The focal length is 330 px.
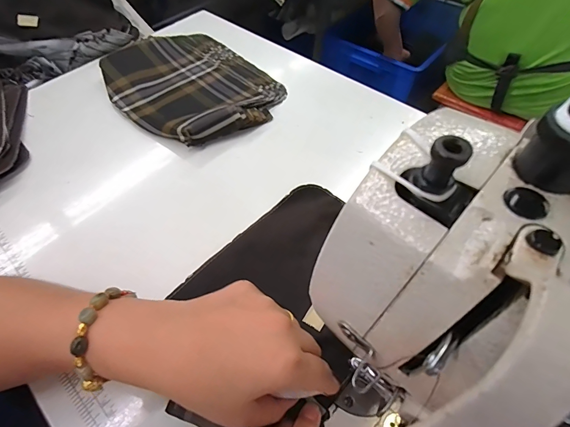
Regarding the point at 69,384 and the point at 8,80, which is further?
the point at 8,80

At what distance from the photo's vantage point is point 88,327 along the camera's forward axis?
20.2 centimetres

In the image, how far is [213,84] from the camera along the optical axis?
1.606ft

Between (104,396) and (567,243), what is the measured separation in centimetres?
30.6

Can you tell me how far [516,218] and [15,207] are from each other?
17.75 inches

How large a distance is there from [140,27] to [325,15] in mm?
654

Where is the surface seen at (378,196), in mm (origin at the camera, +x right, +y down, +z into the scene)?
(29, -5, 109)

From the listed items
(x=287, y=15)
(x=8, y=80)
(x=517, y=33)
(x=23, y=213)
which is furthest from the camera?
(x=287, y=15)

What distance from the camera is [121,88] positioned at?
1.518ft

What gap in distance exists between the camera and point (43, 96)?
1.526 ft

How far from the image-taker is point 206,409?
19.8cm

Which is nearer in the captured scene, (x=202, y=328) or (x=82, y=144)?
(x=202, y=328)

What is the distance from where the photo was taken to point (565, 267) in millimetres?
91

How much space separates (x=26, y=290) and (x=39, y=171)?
0.20m

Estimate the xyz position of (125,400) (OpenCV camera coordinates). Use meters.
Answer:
(-0.129, 0.151, 0.258)

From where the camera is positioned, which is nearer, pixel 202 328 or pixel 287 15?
pixel 202 328

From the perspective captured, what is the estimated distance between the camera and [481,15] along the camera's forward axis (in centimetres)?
77.9

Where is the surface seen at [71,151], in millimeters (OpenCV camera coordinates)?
(-270, -78, 395)

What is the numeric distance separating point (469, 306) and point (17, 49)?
0.69 meters

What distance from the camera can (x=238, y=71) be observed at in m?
0.52

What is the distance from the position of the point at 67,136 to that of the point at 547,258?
48.5 cm

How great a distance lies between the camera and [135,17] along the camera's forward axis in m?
0.73

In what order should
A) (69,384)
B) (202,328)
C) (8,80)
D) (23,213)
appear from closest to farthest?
(202,328) < (69,384) < (23,213) < (8,80)
